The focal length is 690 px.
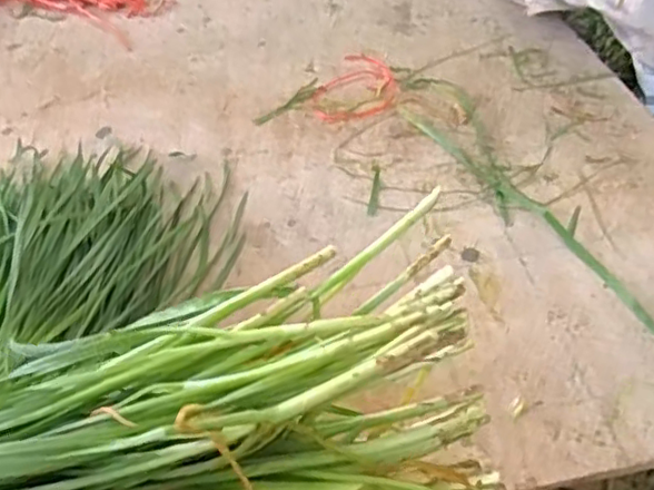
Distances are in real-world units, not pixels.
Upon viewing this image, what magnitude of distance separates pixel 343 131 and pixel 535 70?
0.244 metres

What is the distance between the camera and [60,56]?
0.959m

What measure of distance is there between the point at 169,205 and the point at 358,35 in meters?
0.380

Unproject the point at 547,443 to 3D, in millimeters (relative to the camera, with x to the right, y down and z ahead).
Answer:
(157, 141, 491)

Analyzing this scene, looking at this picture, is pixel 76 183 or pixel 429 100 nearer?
pixel 76 183

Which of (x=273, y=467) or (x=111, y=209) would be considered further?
(x=111, y=209)

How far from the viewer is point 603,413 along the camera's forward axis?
0.502 metres

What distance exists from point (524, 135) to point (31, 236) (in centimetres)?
49.8

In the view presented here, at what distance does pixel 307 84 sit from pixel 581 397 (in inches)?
19.95

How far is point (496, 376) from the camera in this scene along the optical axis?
0.533 meters

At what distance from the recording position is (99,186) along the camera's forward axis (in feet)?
2.347

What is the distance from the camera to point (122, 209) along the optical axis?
683mm

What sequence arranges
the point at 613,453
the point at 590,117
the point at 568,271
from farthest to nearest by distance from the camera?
the point at 590,117
the point at 568,271
the point at 613,453

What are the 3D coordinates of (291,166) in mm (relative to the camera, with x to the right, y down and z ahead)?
(-38, -84, 745)

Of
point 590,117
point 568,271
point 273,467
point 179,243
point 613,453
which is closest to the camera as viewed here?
point 273,467

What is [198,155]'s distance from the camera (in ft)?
2.523

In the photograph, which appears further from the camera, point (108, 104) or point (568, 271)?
point (108, 104)

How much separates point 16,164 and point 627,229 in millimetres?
639

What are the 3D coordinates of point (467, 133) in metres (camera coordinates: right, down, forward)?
(0.152, -0.121, 0.747)

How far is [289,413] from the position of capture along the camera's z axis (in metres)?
0.232

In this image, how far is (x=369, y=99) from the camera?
2.661ft

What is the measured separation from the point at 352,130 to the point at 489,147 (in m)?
0.154

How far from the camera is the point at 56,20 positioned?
103.2cm
